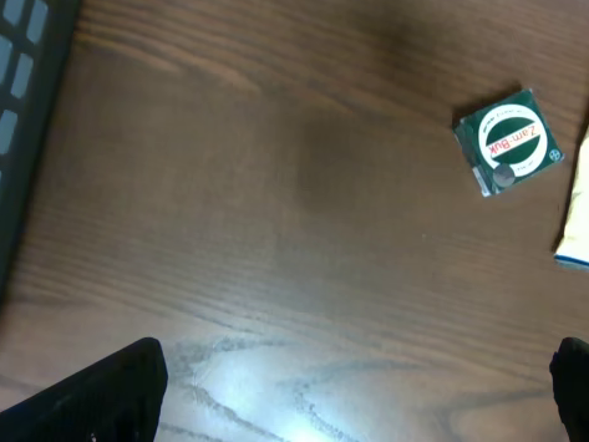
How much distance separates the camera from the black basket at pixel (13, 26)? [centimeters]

It's about 22.8 cm away.

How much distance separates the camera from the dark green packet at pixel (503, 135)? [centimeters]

It's about 30.3 cm away.

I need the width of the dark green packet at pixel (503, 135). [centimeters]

6.5 cm or so.

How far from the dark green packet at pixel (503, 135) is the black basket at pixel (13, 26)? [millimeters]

Estimated: 319 mm.

